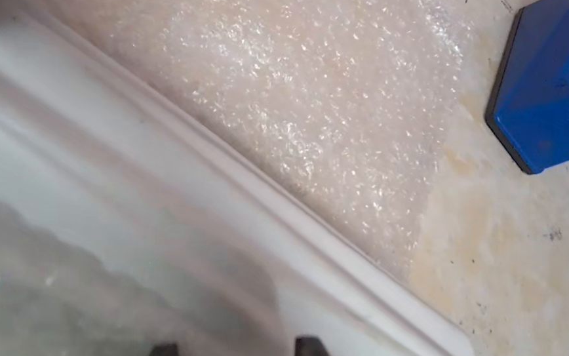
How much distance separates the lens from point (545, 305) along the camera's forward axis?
370 mm

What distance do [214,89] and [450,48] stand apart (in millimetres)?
226

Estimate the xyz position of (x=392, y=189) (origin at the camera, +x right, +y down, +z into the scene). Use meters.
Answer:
(0.065, 0.005, 0.284)

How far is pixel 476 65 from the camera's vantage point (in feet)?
1.237

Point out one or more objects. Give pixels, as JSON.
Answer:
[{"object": "white ribbed vase", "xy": [143, 123]}]

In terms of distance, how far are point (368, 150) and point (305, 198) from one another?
6.1cm

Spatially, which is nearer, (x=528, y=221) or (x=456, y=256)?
(x=456, y=256)

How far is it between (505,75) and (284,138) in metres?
0.243

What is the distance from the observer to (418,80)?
323 millimetres

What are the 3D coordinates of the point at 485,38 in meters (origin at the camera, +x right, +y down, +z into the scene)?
(0.172, -0.116, 0.398)

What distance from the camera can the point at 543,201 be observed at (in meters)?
0.399

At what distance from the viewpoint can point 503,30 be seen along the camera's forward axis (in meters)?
0.425

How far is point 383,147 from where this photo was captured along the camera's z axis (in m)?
0.285

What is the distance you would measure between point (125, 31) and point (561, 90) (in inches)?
11.86

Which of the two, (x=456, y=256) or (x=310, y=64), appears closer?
(x=310, y=64)

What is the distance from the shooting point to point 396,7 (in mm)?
325

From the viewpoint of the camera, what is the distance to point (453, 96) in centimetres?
34.7

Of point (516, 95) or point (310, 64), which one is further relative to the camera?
point (516, 95)
